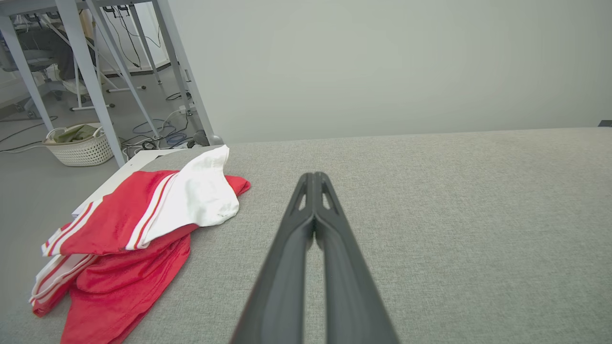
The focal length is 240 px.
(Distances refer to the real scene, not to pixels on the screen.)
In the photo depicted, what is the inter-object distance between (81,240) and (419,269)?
337 mm

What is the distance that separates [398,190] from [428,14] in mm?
435

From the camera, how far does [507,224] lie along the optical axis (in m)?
0.258

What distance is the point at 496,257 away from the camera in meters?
0.230

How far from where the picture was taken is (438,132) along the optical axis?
26.27 inches

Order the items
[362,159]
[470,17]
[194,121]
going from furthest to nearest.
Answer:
[194,121]
[470,17]
[362,159]

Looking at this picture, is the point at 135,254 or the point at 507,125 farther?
the point at 507,125

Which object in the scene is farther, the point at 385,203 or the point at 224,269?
the point at 385,203

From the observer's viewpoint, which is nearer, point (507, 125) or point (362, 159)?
point (362, 159)

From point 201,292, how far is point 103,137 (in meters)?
1.287

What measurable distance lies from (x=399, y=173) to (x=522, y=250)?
16.2 cm

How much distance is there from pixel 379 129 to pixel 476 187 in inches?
15.85

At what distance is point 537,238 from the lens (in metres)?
0.242

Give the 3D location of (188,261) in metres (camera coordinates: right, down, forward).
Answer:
(-0.131, 0.110, 0.261)

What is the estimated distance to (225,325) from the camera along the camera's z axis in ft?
0.682

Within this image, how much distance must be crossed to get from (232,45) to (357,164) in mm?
460

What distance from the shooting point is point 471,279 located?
21.6cm

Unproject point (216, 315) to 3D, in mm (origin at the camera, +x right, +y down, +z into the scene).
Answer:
(-83, 142, 215)

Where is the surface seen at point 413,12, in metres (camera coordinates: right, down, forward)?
(0.240, -0.335, 0.506)

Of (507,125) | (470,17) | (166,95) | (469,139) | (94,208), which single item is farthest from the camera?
(166,95)

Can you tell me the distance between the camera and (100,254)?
224 millimetres

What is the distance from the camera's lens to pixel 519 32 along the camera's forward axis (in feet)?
1.637

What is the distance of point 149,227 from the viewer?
0.246m
